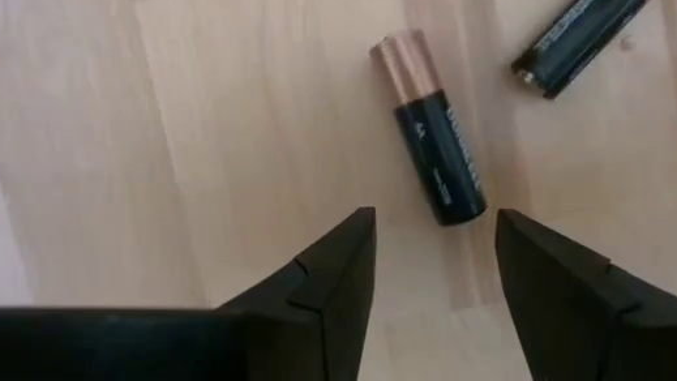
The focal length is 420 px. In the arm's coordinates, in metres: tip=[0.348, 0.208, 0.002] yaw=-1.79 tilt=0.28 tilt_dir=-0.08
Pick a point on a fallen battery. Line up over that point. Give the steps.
Fallen battery: at (429, 166)
Where the gripper would land: (441, 220)
Gap right in the picture ≈ -0.003 m
Gap up in the picture ≈ 0.014 m
Picture right, in the arm's axes = (cos(yaw), sin(yaw)) = (cos(-1.79), sin(-1.79)) = (-0.217, -0.976)
Picture up, in the arm's axes = (-sin(yaw), cos(yaw)) = (0.976, -0.217)
Move = gap right · picture right + gap up · picture up = -0.003 · (-0.217, -0.976) + 0.014 · (0.976, -0.217) = (0.014, 0.000) m
Target = tip + move = (0.348, 0.208) + (0.014, 0.000) = (0.362, 0.208) m
Distance to move = √(0.014² + 0.000²) = 0.014 m
Lined up before moving (within 0.02 m)? 0.014 < 0.02, so yes
